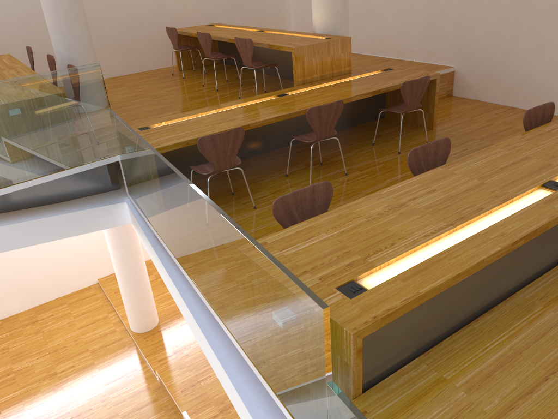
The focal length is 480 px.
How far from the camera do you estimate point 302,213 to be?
255cm

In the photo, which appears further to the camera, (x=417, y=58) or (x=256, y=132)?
(x=417, y=58)

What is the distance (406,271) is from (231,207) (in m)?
2.22

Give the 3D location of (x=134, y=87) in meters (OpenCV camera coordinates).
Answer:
(-1.99, -1.68, 6.67)

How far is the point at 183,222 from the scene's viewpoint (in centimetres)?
282

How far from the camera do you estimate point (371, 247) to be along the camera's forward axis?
83.7 inches

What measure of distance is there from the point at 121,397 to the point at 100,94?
4.03 meters

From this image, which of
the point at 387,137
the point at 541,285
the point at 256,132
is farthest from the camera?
the point at 387,137

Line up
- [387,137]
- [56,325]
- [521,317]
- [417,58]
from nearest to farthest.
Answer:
[521,317] < [387,137] < [417,58] < [56,325]

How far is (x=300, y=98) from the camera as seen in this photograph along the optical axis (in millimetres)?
4534

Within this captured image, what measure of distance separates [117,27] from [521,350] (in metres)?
7.13

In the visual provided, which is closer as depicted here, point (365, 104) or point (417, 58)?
point (365, 104)

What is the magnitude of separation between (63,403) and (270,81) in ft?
16.1

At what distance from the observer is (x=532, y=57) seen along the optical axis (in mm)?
5439

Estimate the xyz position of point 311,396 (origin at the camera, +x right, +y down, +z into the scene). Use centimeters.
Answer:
(12, 70, 182)

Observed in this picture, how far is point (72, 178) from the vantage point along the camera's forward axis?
14.0 ft

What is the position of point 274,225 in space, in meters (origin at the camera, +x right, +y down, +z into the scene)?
(-0.03, 0.12, 3.64)

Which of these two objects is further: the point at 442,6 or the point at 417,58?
the point at 417,58

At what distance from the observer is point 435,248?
6.97ft

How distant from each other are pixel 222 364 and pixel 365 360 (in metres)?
1.24

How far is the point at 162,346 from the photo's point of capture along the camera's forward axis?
22.4 feet

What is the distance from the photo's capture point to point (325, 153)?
4.89m

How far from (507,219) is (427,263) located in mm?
563
